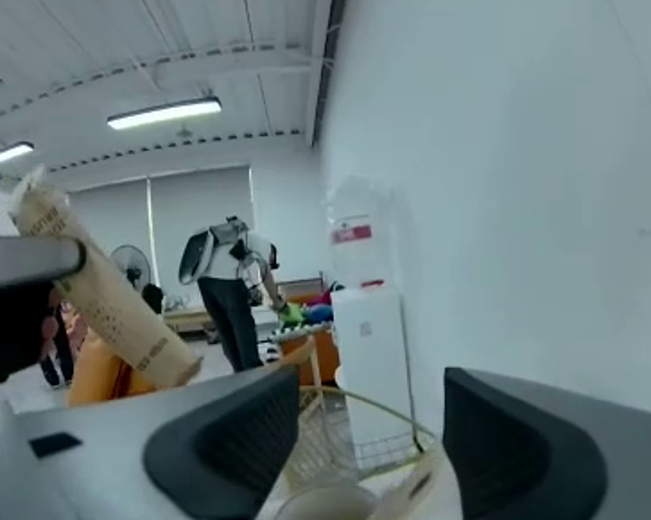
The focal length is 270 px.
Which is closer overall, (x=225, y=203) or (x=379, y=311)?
(x=379, y=311)

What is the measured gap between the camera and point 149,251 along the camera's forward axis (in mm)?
4269

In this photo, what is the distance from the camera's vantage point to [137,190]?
409.8 cm

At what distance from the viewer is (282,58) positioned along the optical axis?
7.132 feet

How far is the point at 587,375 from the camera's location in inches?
12.00

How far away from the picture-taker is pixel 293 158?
429.2cm

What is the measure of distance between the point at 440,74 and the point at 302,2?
1.887 metres

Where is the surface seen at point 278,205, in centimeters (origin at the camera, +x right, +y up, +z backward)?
(-76.7, 87.6, -434.4)

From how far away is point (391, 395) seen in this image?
1.154 metres

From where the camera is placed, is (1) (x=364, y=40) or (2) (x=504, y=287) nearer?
(2) (x=504, y=287)

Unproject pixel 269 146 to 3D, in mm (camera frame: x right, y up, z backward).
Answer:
(-953, 1853, -4231)

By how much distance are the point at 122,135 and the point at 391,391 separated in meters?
4.556

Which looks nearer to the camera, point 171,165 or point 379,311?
point 379,311

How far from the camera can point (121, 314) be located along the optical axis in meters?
0.169

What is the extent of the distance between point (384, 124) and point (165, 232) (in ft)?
14.162

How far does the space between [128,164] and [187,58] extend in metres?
2.776

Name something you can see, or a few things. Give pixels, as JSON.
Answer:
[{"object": "wrapped toothbrush", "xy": [391, 511]}]

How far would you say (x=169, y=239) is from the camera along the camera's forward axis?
169.17 inches
